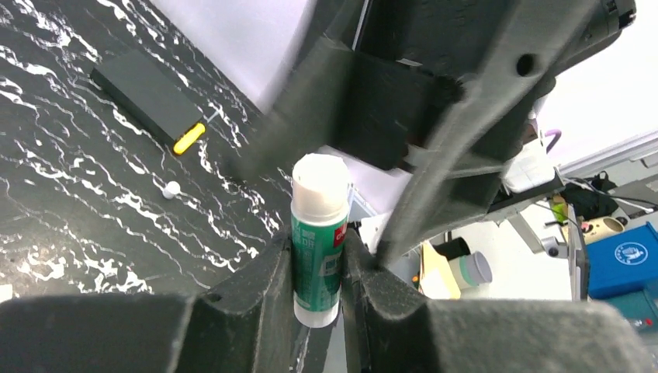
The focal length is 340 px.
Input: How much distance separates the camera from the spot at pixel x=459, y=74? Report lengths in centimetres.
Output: 11.8 cm
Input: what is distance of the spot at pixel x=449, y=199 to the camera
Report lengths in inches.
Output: 5.4 in
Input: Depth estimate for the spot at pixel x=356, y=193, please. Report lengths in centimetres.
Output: 95.9 cm
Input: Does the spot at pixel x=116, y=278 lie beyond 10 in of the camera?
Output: yep
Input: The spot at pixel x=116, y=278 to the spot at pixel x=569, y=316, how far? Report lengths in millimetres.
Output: 511 mm
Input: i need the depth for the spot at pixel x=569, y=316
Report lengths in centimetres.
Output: 3.2 cm
